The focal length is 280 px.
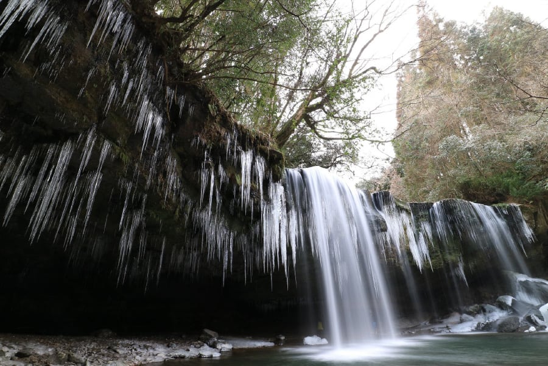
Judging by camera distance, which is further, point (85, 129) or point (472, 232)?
point (472, 232)

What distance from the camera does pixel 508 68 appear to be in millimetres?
16094

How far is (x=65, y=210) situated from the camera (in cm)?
535

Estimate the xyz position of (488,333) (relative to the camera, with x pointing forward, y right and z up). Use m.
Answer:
(9.06, 6.99, -4.91)

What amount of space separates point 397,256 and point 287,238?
4.55 m

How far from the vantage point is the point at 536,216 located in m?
11.8

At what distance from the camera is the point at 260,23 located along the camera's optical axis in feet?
20.0

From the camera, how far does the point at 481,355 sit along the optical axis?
17.8ft

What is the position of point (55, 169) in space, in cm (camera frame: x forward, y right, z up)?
(460, -362, 22)

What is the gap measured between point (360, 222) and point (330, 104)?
4099 millimetres

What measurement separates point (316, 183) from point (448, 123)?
1354 centimetres

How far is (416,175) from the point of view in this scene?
1800cm

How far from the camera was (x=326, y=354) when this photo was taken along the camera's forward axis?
6625 millimetres

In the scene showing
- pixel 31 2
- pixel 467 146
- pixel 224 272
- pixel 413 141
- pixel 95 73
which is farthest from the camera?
pixel 413 141

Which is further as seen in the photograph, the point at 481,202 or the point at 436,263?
the point at 481,202

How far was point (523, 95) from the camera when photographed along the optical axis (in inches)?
594

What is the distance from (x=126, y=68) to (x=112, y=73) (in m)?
0.27

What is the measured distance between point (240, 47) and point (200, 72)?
1.48 m

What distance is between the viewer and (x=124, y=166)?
16.8 feet

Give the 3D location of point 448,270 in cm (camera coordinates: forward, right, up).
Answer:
(1090, 683, -342)

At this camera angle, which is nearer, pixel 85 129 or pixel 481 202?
pixel 85 129

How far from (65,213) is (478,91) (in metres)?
20.7

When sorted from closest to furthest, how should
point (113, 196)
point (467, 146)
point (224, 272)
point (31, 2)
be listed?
1. point (31, 2)
2. point (113, 196)
3. point (224, 272)
4. point (467, 146)
